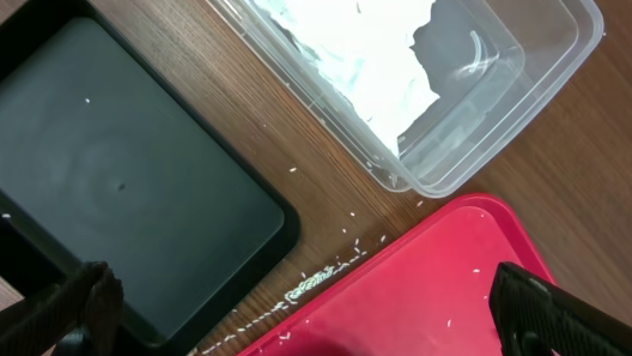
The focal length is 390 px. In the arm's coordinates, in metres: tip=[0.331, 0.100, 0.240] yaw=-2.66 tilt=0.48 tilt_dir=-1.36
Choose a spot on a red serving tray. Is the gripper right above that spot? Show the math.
Red serving tray: at (405, 309)
Going straight down, the gripper lands at: (265, 184)
Error right in the picture ≈ 0.131 m
Error up in the picture ≈ -0.118 m
Picture right, in the arm's axes = (cos(yaw), sin(yaw)) = (cos(-2.66), sin(-2.66)) = (-0.886, -0.463)
Picture up, in the arm's axes = (-sin(yaw), cos(yaw)) = (0.463, -0.886)
Move = error right × picture right + error up × picture up = 0.131 × (-0.886, -0.463) + (-0.118) × (0.463, -0.886) = (-0.171, 0.044) m
Goal = tip + move = (0.331, 0.100) + (-0.171, 0.044) = (0.160, 0.144) m
Distance to move = √((-0.171)² + 0.044²) = 0.177 m
Lined up (within 0.02 m)? 0.177 ≥ 0.02, so no
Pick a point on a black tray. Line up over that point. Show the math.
Black tray: at (80, 172)
Going straight down, the gripper lands at: (265, 184)
Error right in the picture ≈ -0.153 m
Error up in the picture ≈ 0.010 m
Picture right, in the arm's axes = (cos(yaw), sin(yaw)) = (cos(-2.66), sin(-2.66)) = (-0.886, -0.463)
Picture up, in the arm's axes = (-sin(yaw), cos(yaw)) = (0.463, -0.886)
Move = error right × picture right + error up × picture up = -0.153 × (-0.886, -0.463) + 0.010 × (0.463, -0.886) = (0.140, 0.062) m
Goal = tip + move = (0.331, 0.100) + (0.140, 0.062) = (0.471, 0.162) m
Distance to move = √(0.140² + 0.062²) = 0.153 m
Lined up before the move (within 0.02 m)? 0.153 ≥ 0.02, so no
